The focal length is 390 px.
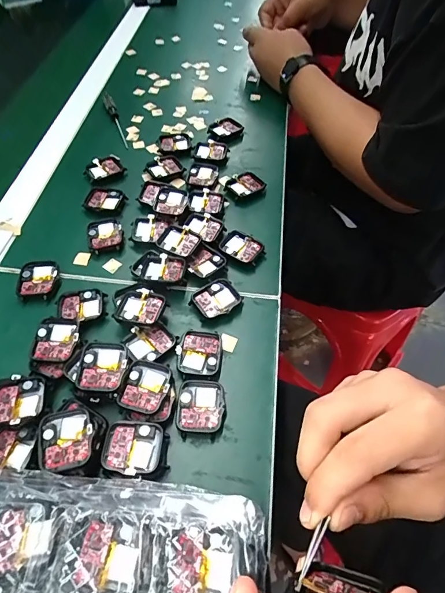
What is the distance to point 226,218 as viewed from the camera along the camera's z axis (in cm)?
44.9

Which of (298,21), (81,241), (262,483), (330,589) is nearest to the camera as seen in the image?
(330,589)

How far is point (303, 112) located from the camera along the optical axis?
56.8 cm

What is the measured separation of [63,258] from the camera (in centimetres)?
41.7

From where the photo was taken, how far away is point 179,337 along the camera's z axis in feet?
1.17

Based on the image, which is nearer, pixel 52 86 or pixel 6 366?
pixel 6 366

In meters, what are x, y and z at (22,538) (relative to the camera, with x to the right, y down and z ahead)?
(-0.116, 0.140, 0.224)

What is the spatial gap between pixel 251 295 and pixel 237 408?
11.8 centimetres

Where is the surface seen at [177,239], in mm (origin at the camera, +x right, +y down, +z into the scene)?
(-49, -61, 415)

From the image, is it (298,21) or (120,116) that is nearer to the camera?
(120,116)

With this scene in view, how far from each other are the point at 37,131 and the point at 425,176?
1.733 feet

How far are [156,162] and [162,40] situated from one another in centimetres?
38.2

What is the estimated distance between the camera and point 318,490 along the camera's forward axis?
18.8 cm

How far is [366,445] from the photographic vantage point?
0.18 m

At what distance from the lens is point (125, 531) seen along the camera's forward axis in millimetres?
229

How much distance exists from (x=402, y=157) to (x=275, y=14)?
0.40 m

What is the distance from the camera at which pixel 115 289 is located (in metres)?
0.39

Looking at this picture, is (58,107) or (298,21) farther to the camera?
(298,21)

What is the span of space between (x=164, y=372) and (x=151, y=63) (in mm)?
586

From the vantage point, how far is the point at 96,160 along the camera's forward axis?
0.49m

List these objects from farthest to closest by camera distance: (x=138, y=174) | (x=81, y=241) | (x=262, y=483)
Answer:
(x=138, y=174)
(x=81, y=241)
(x=262, y=483)

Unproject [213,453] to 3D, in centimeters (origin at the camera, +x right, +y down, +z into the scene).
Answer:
(-0.7, 12.4, 30.7)

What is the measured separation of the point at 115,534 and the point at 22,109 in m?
0.59
